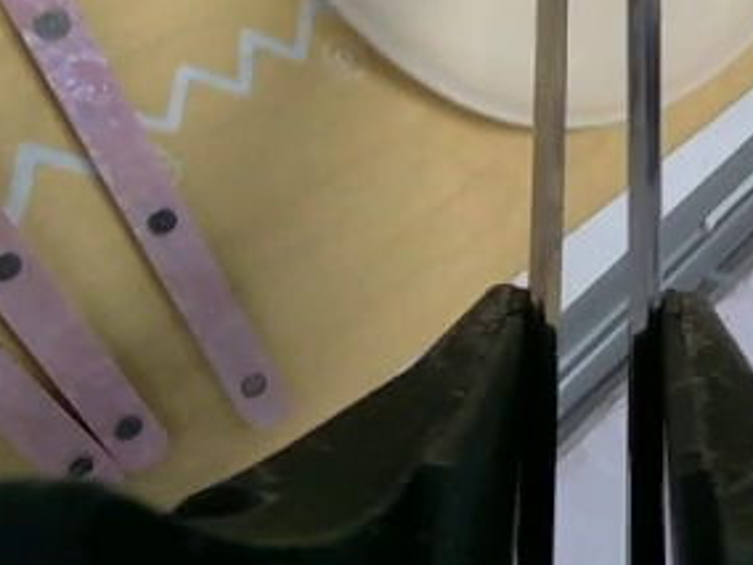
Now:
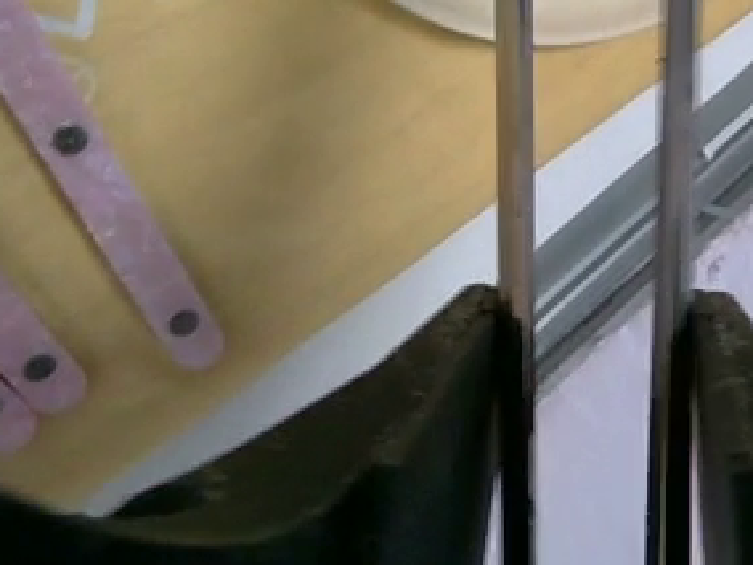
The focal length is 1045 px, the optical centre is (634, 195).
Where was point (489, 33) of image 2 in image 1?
[523, 111]
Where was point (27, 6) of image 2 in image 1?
[129, 105]
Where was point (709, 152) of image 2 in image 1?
[710, 220]
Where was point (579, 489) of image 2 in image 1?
[601, 542]
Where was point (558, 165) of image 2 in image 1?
[580, 236]
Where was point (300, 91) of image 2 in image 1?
[356, 174]
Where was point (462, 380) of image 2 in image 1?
on the gripper
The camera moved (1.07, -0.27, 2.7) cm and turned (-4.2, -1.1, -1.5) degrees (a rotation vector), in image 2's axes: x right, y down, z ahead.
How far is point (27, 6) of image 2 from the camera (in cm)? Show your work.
Match in image 1: (129, 105)
Lens distortion: too large to triangulate
Depth by eye ~ 18.6 cm
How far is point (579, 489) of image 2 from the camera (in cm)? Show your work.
Match in image 1: (601, 542)
Lens distortion: small
With the camera's turn undone = (601, 542) rotated by (4.2, 1.1, 1.5) degrees = (614, 458)
Shift in x = 614 - 579 = 35 px
Pixels from centre = 614 - 634 = -20 px
Depth = (focal length * move right - pixels from centre * move ahead) / shift = (1045 * 1.07 - (-20) * 2.7) / 35 = (1118.15 - (-54)) / 35 = 1172.15 / 35 = 33.5 cm
